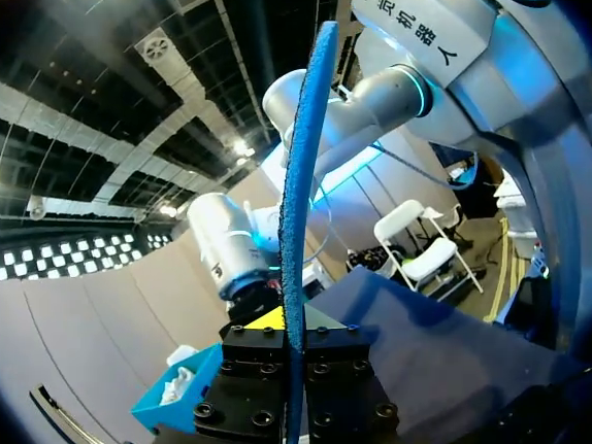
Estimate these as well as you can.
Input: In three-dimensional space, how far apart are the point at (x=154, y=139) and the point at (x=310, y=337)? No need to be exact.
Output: 18 ft
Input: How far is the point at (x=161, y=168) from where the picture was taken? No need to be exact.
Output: 16 ft
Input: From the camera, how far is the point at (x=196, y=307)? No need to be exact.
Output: 8 ft
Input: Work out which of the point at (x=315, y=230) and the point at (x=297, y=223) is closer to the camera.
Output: The point at (x=297, y=223)
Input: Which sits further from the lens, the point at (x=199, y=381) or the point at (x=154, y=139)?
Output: The point at (x=154, y=139)
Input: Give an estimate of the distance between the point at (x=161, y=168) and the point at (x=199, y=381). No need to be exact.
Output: 19 ft
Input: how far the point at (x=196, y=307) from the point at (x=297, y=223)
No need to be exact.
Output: 9 ft
